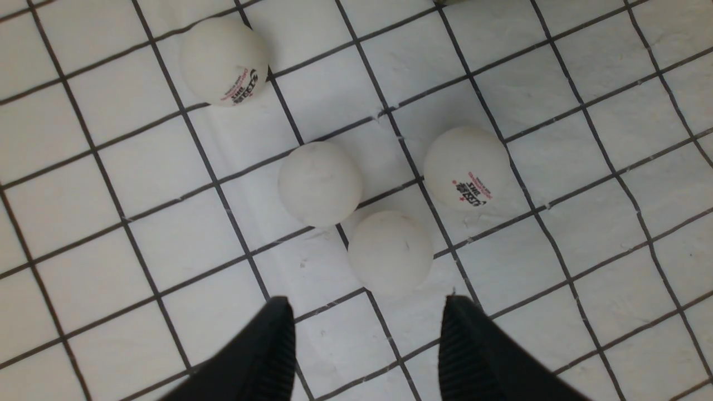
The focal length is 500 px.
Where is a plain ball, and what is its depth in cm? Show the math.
Pixel: (320, 181)
Endpoints: (289, 154), (350, 214)
Apparent span = sqrt((350 - 289)**2 + (214 - 154)**2) = 86 px
Real span ~ 3.9 cm
Depth = focal length * real span / apparent span = 500 * 3.9 / 86 = 22.7 cm
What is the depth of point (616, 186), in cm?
26.8
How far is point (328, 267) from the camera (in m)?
0.25
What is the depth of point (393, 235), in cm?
22.3
